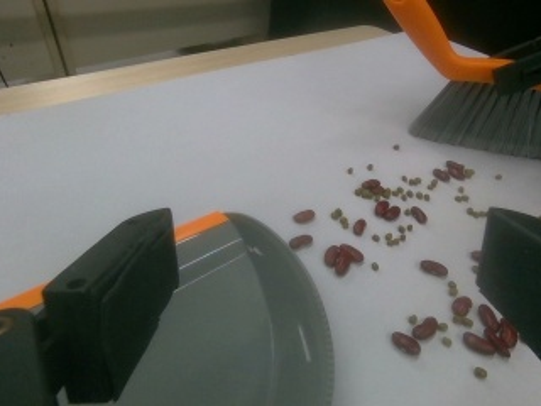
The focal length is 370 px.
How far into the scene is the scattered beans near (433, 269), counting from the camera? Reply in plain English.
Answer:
About 0.216m from the camera.
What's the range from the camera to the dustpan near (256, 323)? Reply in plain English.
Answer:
About 0.184m from the camera.
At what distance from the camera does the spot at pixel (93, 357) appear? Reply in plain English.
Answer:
About 0.064m from the camera.
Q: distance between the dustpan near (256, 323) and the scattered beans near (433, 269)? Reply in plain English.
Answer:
Somewhere around 0.112m.
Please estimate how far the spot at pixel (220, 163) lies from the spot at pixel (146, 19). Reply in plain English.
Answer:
I'd say 1.346m.
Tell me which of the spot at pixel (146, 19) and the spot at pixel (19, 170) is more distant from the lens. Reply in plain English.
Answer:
Probably the spot at pixel (146, 19).
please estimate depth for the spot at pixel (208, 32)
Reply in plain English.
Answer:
1.561m or so.
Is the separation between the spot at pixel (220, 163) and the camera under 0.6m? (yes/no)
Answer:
Yes.
